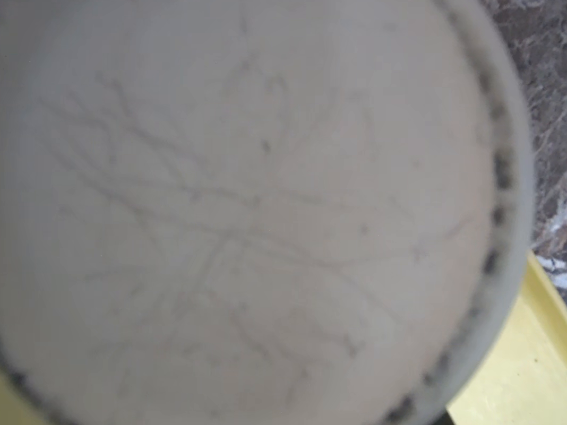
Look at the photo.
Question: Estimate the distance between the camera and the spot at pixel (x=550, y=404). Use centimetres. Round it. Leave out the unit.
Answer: 12

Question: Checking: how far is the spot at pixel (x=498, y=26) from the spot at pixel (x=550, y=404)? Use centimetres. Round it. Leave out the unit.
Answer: 14

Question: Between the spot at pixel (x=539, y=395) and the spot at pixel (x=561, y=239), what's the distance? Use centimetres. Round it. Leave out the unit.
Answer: 5

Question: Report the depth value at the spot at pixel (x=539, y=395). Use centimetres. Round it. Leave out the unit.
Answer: 12

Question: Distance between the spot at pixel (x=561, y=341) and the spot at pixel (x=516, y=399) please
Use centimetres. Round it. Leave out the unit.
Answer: 3

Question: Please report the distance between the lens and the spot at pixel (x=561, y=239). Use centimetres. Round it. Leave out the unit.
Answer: 12

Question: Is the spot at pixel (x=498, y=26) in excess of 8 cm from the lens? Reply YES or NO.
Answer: YES.

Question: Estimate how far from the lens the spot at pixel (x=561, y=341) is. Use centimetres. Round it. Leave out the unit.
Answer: 11

